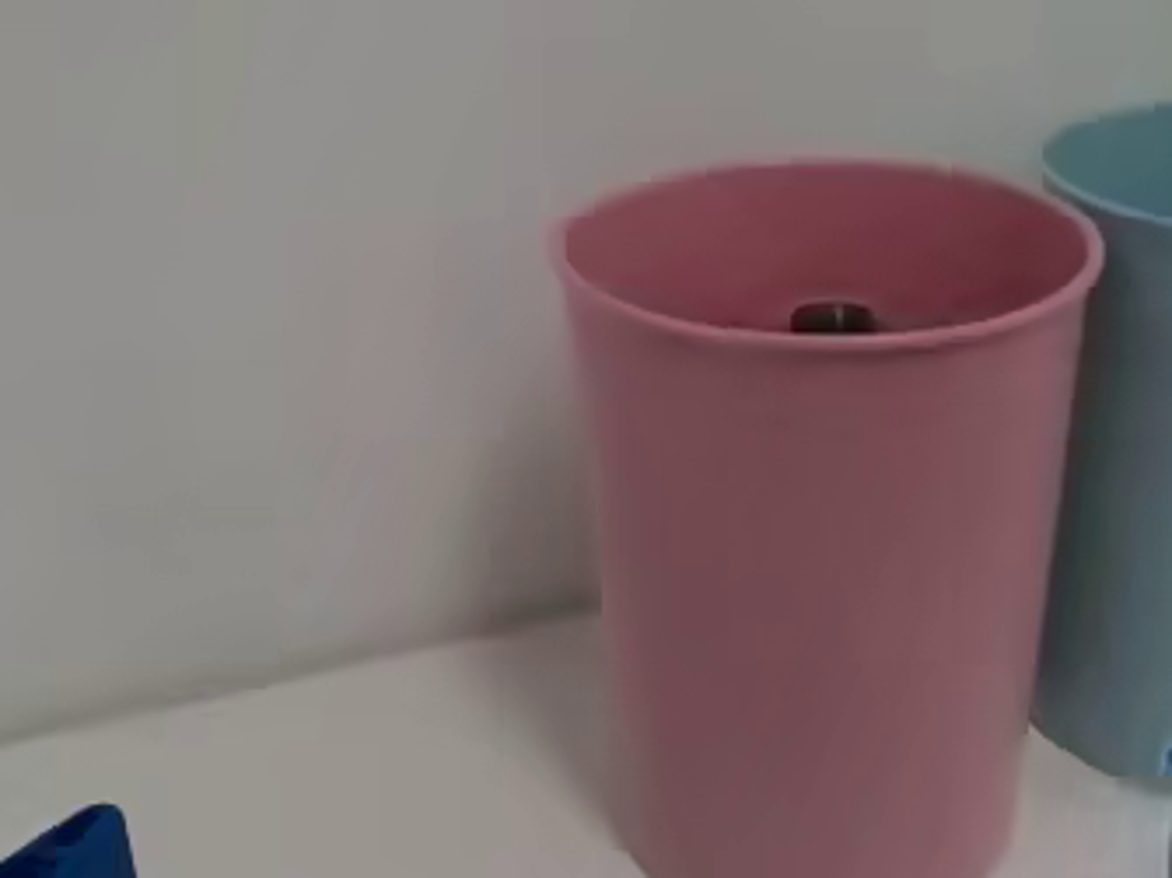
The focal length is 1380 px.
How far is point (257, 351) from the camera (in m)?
0.542
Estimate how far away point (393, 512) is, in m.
0.591
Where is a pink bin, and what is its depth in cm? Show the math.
Pixel: (820, 617)
Endpoints: (599, 549), (1047, 549)
Size in pixels = 1047 − 599 = 448 px
Actual size ≈ 14.0 cm
Depth = focal length × actual size / size in pixels = 1380 × 14.0 / 448 = 43.1 cm
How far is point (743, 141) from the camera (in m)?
0.557
